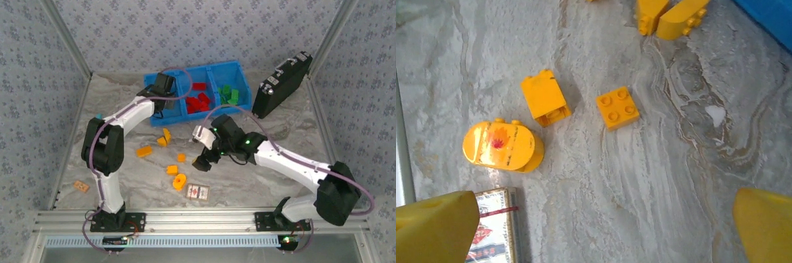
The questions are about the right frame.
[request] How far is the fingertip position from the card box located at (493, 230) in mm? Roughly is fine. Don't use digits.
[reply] One hundred sixty-two millimetres.
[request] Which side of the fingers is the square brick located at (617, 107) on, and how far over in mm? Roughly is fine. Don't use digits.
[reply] Twelve millimetres to the right.
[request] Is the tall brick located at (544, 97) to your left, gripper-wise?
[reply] Yes.
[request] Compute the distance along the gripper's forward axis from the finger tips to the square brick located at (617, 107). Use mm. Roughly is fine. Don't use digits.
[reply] One hundred forty-five millimetres.
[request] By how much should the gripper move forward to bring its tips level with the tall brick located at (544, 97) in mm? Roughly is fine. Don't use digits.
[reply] One hundred forty-three millimetres.
